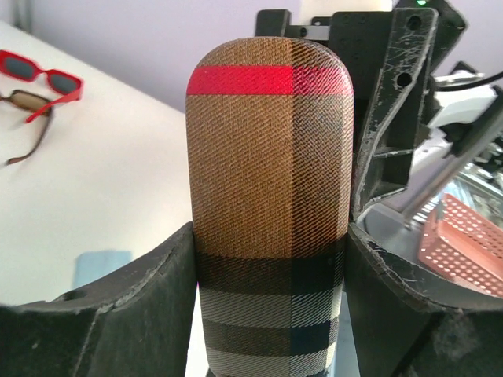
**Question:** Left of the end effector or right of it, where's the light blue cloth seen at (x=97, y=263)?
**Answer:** Left!

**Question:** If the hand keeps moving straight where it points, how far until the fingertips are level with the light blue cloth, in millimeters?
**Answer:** Close to 128 mm.

